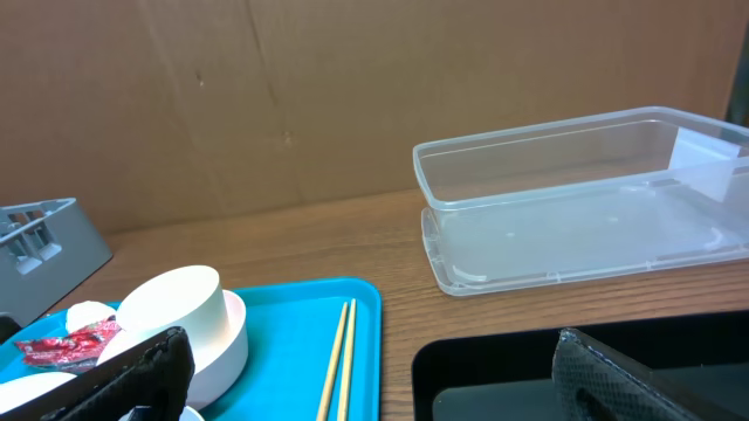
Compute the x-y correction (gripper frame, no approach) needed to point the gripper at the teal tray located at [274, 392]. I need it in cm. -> Left: 8.1 cm / down: 19.6 cm
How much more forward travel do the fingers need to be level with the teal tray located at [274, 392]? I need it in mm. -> 148 mm
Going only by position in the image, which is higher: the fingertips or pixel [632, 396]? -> The fingertips
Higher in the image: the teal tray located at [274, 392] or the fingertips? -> The fingertips
